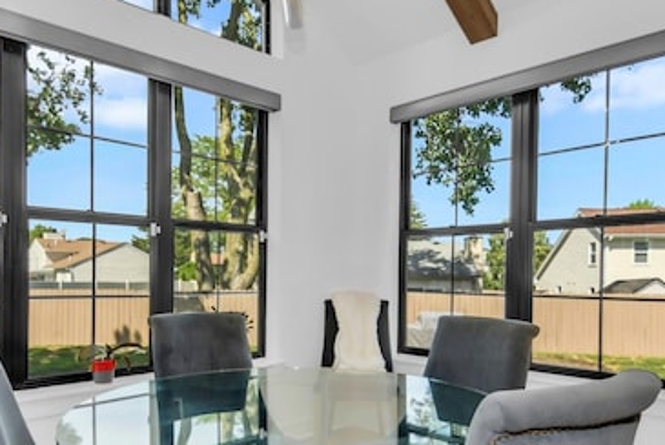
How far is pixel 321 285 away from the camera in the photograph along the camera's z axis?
158 inches

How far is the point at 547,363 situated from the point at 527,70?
1724 millimetres

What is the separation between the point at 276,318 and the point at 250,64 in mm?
1637

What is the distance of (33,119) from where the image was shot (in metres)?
2.79

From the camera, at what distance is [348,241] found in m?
4.23

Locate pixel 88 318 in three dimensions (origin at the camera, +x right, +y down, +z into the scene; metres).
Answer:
(-1.30, 0.51, 2.91)

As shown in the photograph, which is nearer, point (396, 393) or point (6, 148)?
point (396, 393)

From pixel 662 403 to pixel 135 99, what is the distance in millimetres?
3176

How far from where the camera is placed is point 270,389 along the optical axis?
2225mm

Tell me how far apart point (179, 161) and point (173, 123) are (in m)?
0.23

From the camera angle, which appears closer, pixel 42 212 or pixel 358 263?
pixel 42 212

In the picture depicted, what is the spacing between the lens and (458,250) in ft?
12.9

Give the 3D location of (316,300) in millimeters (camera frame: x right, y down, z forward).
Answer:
(-123, 553, 3973)

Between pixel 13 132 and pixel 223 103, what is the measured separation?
133 centimetres

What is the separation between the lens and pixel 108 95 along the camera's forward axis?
10.1ft

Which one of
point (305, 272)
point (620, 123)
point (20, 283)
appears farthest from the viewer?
point (305, 272)

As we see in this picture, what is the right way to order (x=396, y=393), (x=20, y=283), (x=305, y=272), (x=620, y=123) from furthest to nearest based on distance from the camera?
(x=305, y=272) → (x=620, y=123) → (x=20, y=283) → (x=396, y=393)

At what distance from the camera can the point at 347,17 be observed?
4165 millimetres

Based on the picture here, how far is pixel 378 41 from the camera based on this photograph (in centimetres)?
421

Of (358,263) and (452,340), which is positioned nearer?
(452,340)

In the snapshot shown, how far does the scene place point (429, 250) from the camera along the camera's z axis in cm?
412

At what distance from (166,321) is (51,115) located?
4.07 feet

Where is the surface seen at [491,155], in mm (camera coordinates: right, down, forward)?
(1025, -423, 3819)
